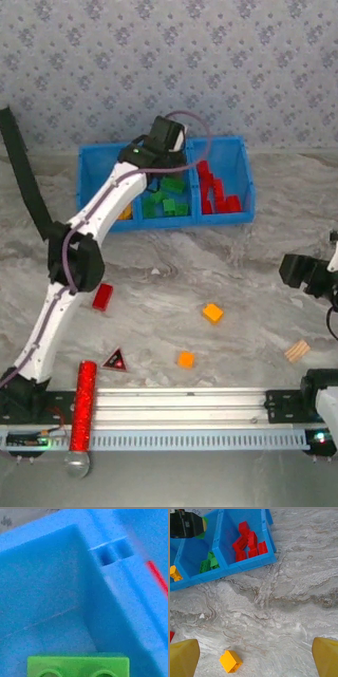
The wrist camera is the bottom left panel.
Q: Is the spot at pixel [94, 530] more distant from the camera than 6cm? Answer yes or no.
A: yes
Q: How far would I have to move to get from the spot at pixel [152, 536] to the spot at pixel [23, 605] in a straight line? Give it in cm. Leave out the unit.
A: 10.6
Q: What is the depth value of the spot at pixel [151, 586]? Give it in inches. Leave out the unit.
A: 5.1
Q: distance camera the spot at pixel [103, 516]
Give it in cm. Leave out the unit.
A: 14.8
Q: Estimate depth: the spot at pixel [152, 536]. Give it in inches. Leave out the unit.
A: 7.7
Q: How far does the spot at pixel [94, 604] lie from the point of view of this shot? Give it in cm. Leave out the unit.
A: 17.9
